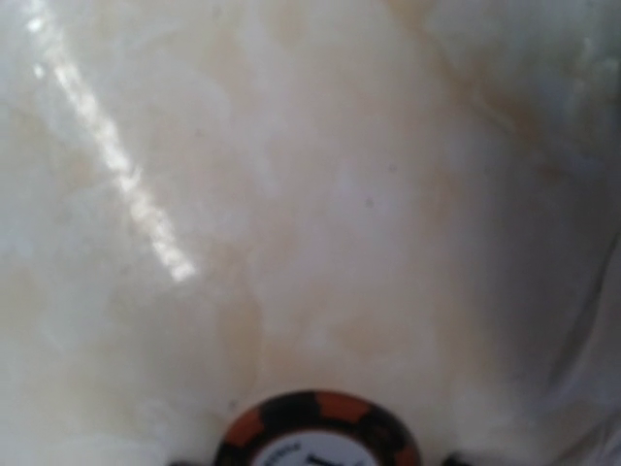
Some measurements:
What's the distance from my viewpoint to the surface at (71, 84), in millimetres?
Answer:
It's 76 millimetres away.
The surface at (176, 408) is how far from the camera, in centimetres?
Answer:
About 9 centimetres from the camera.
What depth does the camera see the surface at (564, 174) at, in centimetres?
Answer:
I'd say 8 centimetres.
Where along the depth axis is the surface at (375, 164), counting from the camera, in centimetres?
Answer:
Depth: 8 centimetres.
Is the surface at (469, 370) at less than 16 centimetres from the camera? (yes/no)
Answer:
Yes.
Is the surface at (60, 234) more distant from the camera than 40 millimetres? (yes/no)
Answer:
Yes.
